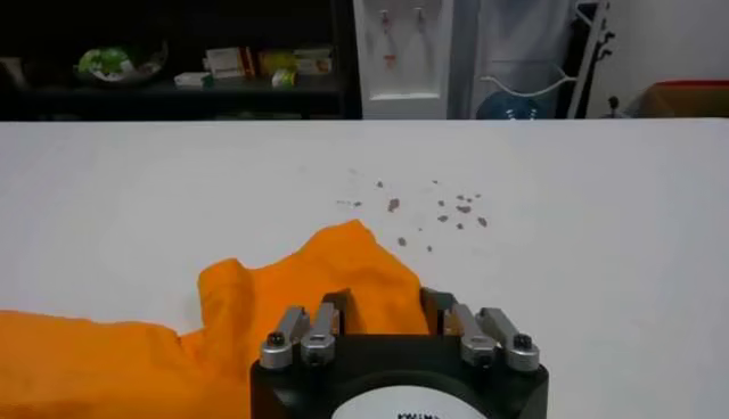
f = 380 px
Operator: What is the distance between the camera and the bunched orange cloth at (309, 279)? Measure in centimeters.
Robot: 26 centimeters or so.
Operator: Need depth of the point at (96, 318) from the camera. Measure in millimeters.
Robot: I'd say 244 millimeters.
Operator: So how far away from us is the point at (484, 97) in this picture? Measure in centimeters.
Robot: Maybe 137 centimeters.
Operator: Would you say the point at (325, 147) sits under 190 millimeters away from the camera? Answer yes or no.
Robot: No
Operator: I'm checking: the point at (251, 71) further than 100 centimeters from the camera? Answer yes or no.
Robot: Yes
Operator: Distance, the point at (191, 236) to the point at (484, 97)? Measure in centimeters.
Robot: Approximately 129 centimeters.
